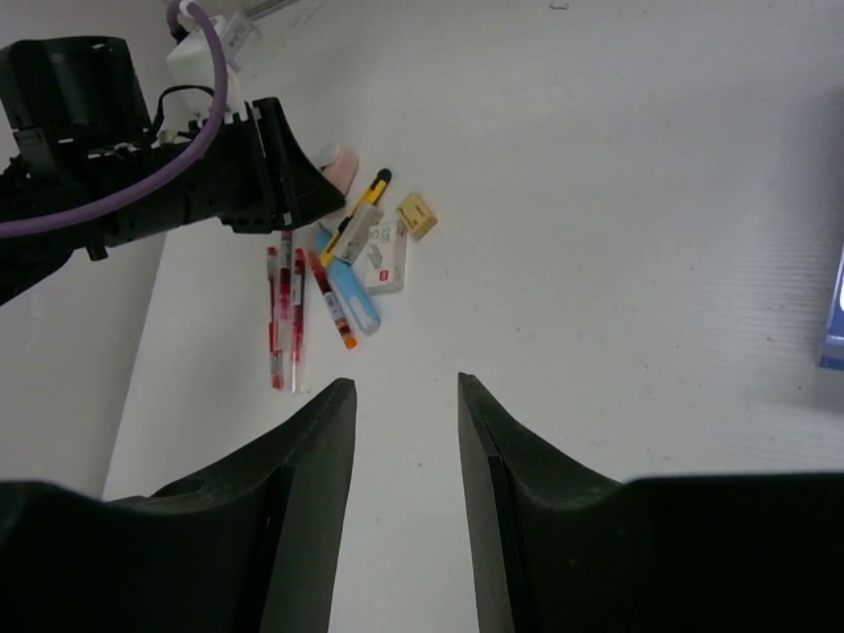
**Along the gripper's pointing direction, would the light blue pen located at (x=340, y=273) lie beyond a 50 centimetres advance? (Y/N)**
N

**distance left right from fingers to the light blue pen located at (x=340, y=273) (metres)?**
left by 0.067 metres

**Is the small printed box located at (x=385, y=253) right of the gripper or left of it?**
left

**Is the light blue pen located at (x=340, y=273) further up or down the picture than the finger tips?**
up

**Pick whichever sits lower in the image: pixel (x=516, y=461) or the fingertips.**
pixel (x=516, y=461)

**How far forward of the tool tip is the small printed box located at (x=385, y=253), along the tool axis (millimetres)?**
236 millimetres

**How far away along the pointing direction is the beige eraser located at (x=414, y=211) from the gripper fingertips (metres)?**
0.258 metres

